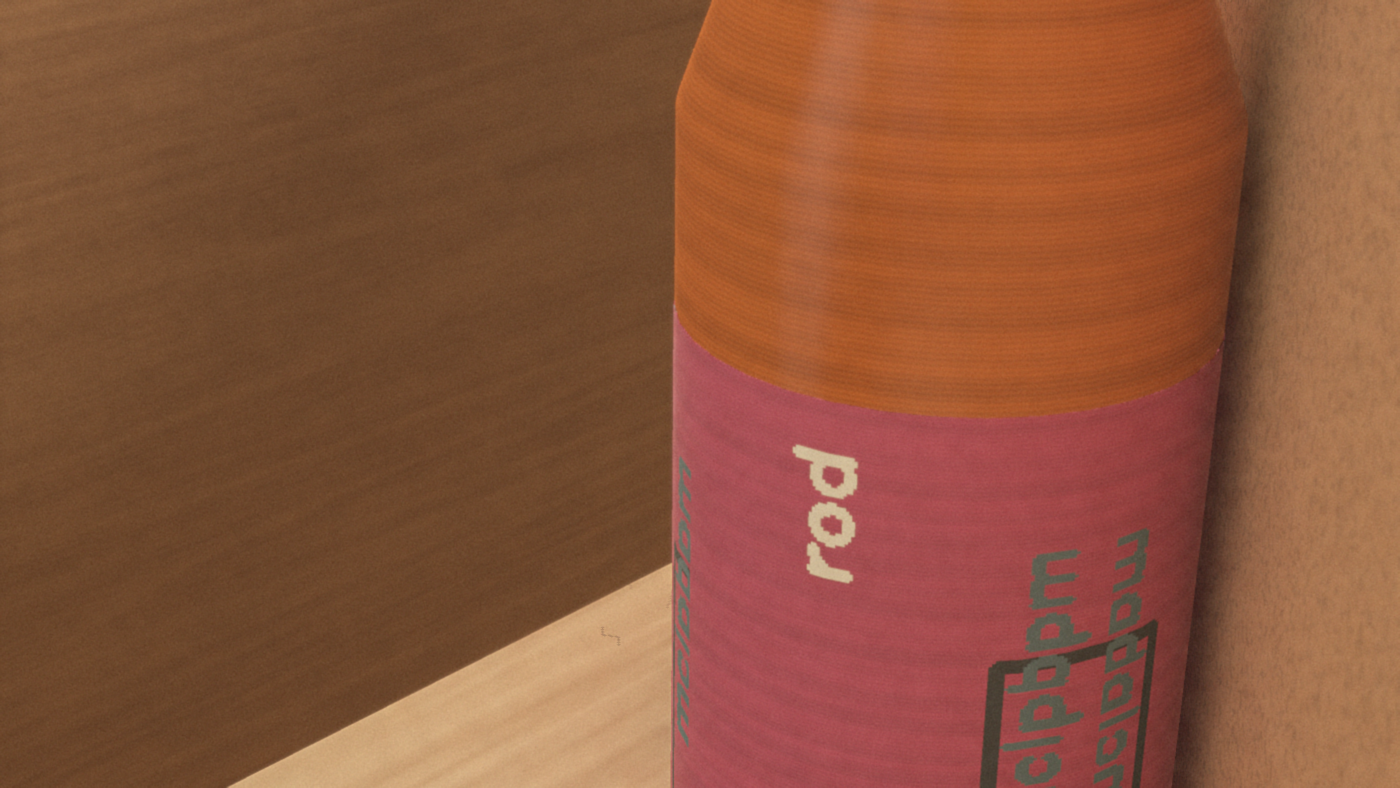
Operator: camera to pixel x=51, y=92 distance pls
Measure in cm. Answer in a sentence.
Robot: Pixel x=51, y=92 lies at roughly 63.6 centimeters from the camera.
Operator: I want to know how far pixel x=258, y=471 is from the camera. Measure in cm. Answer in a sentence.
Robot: From the lens, pixel x=258, y=471 is about 73.6 centimeters away.
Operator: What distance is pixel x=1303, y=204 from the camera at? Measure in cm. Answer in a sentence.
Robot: Pixel x=1303, y=204 appears at a camera distance of 20.2 centimeters.
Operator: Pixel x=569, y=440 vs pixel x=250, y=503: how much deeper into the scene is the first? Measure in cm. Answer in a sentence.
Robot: The range offset of pixel x=569, y=440 beyond pixel x=250, y=503 is 11.2 centimeters.
